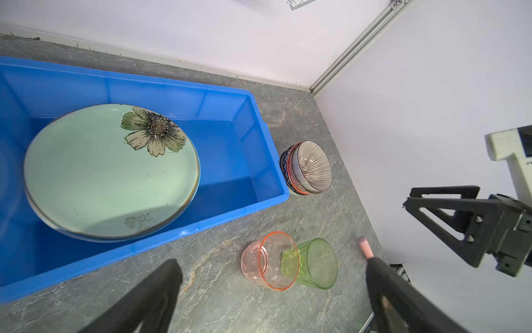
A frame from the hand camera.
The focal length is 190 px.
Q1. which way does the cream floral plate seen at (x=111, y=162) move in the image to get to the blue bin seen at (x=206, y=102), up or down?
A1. up

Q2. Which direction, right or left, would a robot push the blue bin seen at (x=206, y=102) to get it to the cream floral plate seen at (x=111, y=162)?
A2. left

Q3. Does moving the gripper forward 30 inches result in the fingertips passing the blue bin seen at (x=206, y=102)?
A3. Yep

